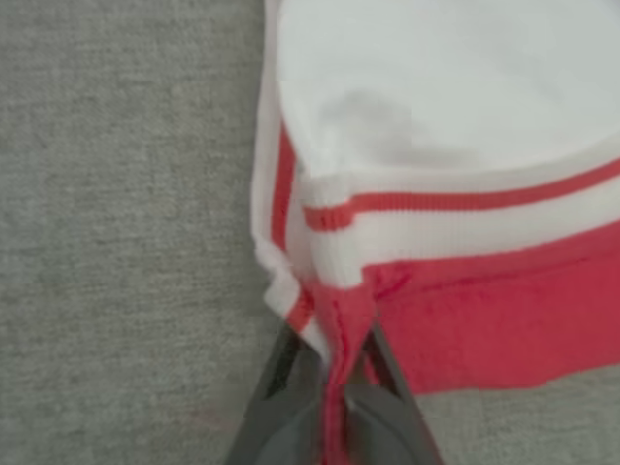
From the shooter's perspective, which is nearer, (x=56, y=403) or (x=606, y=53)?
(x=56, y=403)

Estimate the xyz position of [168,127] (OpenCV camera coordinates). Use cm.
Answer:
(-2.9, -2.1, 11.0)

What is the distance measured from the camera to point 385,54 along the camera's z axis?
11.1 centimetres

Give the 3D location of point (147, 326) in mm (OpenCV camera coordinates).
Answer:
(-31, 18, 101)

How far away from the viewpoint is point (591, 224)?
0.352 feet

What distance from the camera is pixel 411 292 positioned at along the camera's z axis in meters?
0.10

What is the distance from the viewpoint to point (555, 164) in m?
0.11

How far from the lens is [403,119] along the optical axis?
0.10 m

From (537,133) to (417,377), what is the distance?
2.30 inches

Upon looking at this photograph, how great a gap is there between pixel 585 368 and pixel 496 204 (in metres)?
0.04

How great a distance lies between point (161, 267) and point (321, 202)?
0.04m

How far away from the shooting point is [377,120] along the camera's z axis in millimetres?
103

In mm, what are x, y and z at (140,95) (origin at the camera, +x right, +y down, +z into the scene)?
(-34, -28, 111)

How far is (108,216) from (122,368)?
0.098 feet

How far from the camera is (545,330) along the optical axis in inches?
4.30

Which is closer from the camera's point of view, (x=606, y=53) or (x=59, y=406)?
(x=59, y=406)

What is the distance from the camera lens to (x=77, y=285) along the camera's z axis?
10.1cm

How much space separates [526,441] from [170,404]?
0.249 ft

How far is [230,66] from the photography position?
0.379ft

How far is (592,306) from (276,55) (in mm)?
88
